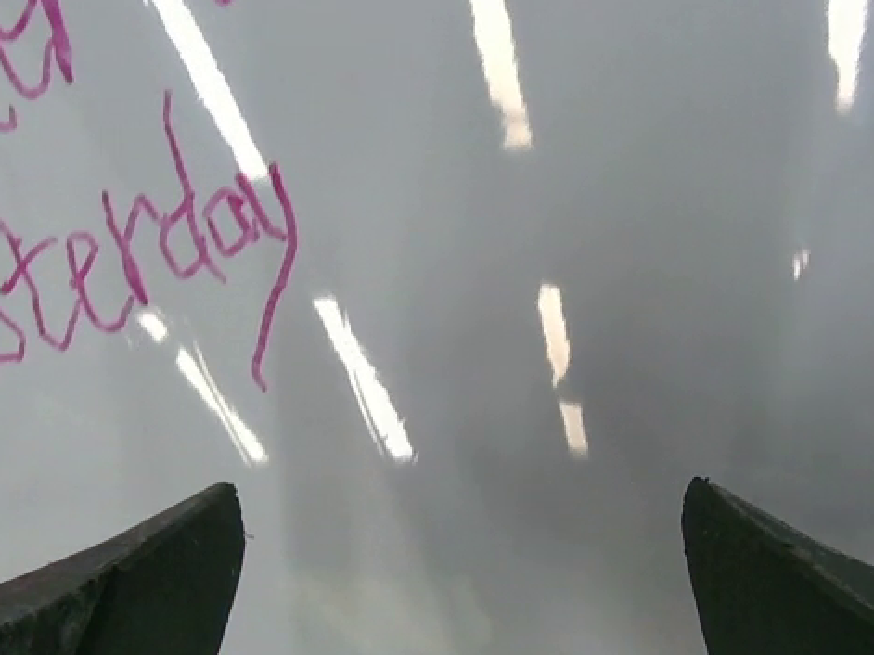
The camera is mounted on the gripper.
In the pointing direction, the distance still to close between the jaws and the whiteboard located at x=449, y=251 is 4.6 cm.
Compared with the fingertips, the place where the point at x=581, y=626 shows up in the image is lower.
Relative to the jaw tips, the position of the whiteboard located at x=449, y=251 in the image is higher.
